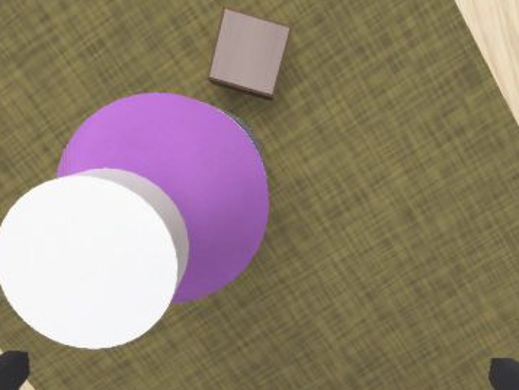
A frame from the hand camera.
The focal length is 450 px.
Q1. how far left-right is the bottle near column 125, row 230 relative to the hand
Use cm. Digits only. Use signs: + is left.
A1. 2.2

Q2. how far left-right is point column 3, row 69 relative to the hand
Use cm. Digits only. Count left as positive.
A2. 14.8

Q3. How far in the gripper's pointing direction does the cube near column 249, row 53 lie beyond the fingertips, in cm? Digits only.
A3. 15.4

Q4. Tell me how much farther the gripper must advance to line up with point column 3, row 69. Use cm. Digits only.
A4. 18.8

